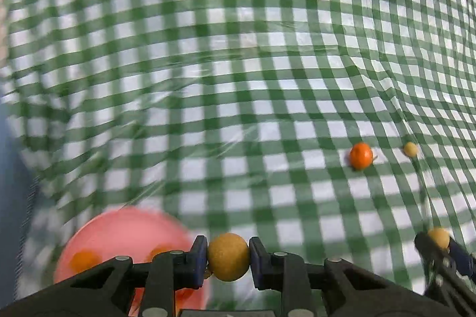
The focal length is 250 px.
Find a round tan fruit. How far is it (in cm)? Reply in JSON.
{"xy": [228, 256], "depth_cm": 12.3}
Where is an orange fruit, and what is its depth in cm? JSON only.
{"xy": [361, 155], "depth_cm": 33.4}
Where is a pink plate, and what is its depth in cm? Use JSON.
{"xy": [129, 236], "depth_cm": 29.7}
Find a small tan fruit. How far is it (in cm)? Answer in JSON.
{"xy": [411, 148], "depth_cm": 35.4}
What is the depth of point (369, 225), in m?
0.301
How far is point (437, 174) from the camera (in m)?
0.333
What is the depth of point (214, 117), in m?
0.409
